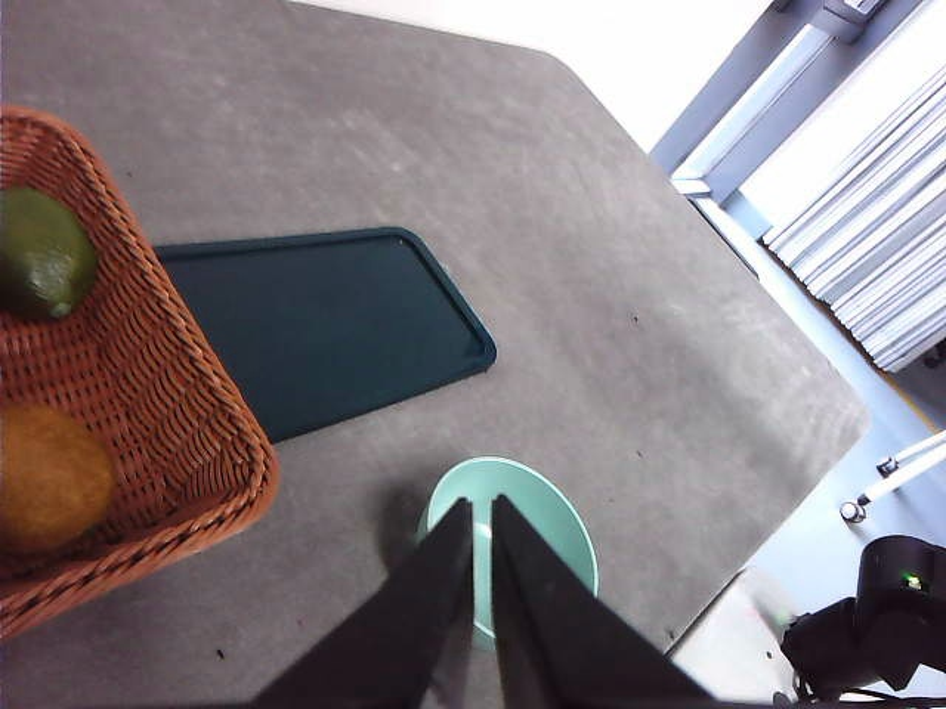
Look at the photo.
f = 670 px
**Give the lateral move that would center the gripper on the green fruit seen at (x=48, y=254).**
The side-to-side move that centers the gripper on the green fruit seen at (x=48, y=254) is 23.0 centimeters left.

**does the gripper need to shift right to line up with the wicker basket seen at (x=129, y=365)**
no

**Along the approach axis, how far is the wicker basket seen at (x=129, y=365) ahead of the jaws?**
Along the gripper's pointing direction, the wicker basket seen at (x=129, y=365) lies ahead of the fingertips by 24.6 centimeters.

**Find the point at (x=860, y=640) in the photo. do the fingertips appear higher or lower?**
The fingertips are higher in the photo.

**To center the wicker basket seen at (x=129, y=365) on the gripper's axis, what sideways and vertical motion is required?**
To center the wicker basket seen at (x=129, y=365) on the tool axis, the gripper moves 20.0 centimeters left and 6.7 centimeters down.

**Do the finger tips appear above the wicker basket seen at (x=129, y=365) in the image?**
No.

